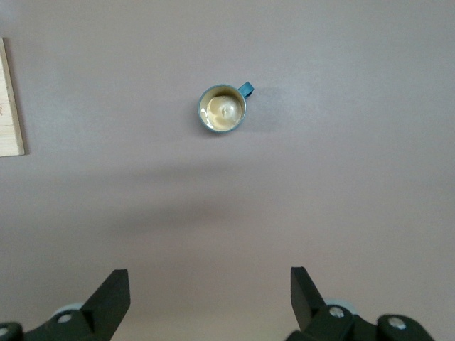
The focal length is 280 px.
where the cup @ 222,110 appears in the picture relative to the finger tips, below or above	Above.
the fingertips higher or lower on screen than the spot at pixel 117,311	Higher.
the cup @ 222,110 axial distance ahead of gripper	16.5 in.
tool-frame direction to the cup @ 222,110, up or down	Up.
